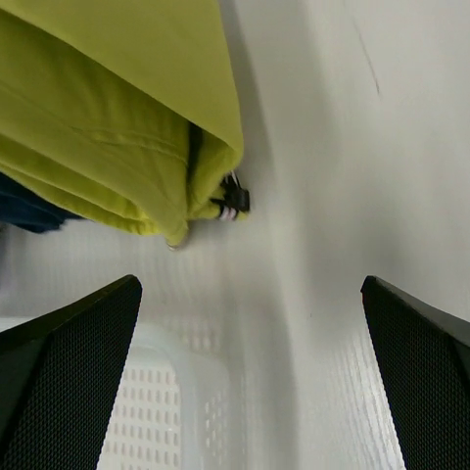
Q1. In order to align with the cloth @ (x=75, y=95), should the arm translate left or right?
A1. My answer: left.

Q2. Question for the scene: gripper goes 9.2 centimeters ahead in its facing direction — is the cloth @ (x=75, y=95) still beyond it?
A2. No

